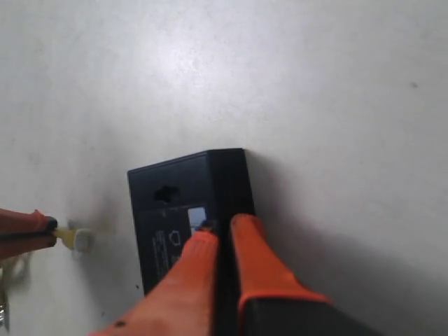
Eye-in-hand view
Prompt: Which gripper-frame move puts the fingers right at the black network box at 164,211 in inches?
Response: left: 0.9 inches / up: 0.3 inches / forward: 0.6 inches

